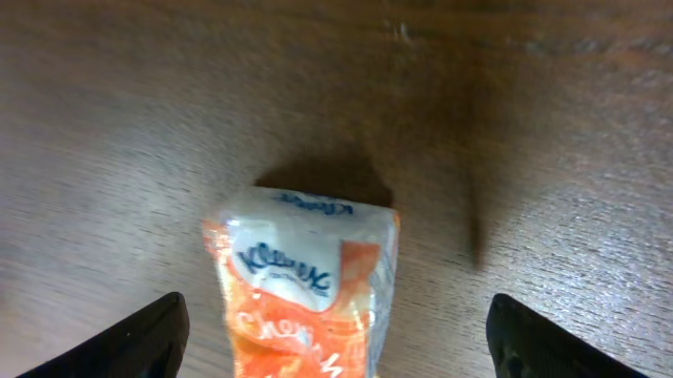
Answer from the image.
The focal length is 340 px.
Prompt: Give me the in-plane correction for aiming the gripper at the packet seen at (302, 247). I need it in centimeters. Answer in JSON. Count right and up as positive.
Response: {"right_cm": -0.8, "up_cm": 2.2}

